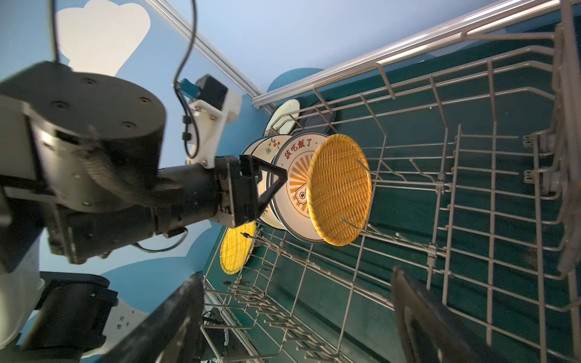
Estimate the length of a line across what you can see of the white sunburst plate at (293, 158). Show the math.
Real size ≈ 17.9 cm
Edges: (296, 237), (300, 134)
Size in the image = √((300 - 296)² + (237 - 134)²) = 103 px
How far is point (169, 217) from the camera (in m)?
0.176
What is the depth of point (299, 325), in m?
0.389
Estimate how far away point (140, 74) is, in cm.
65.6
